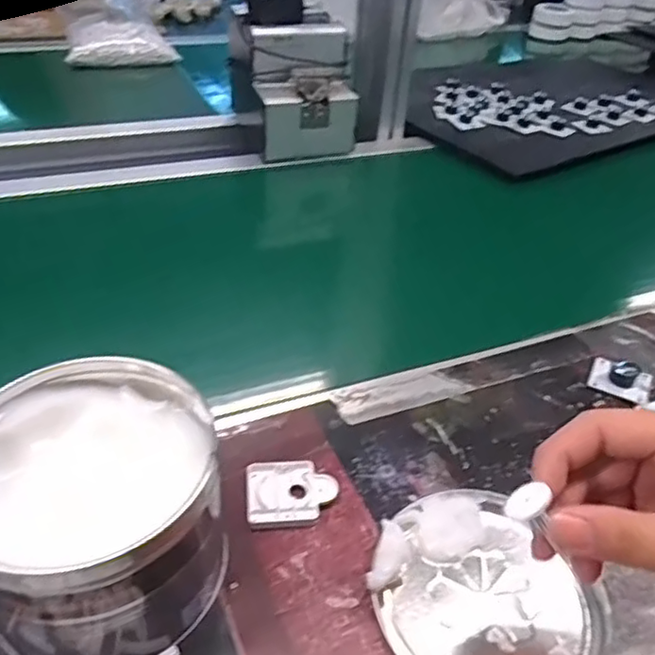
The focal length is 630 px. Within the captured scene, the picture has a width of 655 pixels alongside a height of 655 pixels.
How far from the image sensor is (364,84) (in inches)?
33.82

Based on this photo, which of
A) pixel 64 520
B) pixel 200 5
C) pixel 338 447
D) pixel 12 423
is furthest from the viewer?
pixel 200 5

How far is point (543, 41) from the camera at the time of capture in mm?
1443

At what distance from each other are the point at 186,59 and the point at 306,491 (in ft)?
3.317

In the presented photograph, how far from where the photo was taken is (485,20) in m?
1.408

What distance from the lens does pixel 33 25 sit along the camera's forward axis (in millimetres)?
1244

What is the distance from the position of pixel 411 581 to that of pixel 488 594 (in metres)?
0.044

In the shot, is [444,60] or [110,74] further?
[444,60]

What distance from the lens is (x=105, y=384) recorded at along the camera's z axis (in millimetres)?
361

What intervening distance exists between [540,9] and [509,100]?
0.609 m

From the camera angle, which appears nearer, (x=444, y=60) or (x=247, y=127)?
(x=247, y=127)

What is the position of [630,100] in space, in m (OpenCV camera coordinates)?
(0.497, -0.372, 1.028)

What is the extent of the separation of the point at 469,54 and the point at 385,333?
77.0 cm

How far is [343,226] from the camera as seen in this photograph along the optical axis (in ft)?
3.125

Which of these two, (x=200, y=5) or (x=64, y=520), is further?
(x=200, y=5)

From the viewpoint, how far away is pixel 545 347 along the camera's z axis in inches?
21.38

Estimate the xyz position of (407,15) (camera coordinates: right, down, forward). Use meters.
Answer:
(0.102, -0.397, 0.799)

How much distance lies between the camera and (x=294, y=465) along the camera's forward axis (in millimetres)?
414

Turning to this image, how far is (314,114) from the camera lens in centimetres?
77.8

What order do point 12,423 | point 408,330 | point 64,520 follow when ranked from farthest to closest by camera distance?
point 408,330 → point 12,423 → point 64,520

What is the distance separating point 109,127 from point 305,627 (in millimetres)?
775

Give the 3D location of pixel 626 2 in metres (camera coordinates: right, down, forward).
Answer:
(0.708, -0.771, 1.486)

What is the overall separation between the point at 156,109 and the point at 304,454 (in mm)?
733
